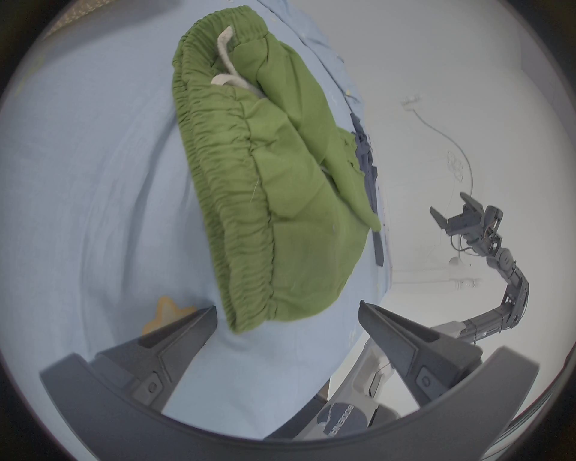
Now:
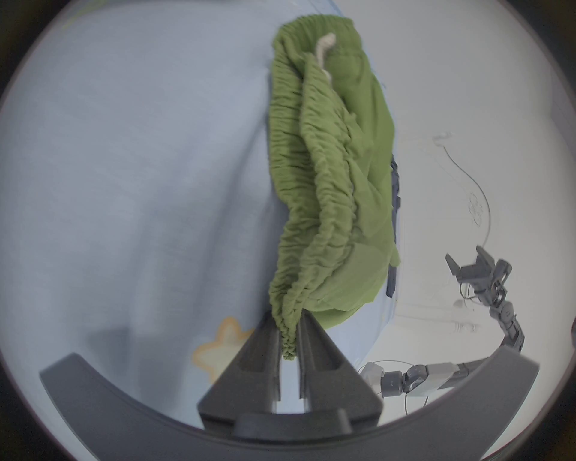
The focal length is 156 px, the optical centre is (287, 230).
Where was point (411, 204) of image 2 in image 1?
[389, 171]
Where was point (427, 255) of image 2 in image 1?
[414, 218]
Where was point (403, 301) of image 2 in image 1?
[398, 268]
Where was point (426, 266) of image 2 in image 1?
[414, 229]
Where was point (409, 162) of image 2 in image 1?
[380, 130]
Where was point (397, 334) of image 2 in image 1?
[398, 301]
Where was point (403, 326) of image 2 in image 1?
[403, 292]
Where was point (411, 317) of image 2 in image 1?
[409, 281]
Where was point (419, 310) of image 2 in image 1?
[416, 273]
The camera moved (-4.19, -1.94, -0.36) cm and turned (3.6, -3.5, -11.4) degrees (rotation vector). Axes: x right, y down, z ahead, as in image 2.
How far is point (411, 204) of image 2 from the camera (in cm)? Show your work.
Match in image 1: (389, 171)
Lens distortion: too large to triangulate
Depth: about 88.9 cm
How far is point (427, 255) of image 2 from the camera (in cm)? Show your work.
Match in image 1: (414, 218)
Lens distortion: too large to triangulate
Depth: about 73.4 cm
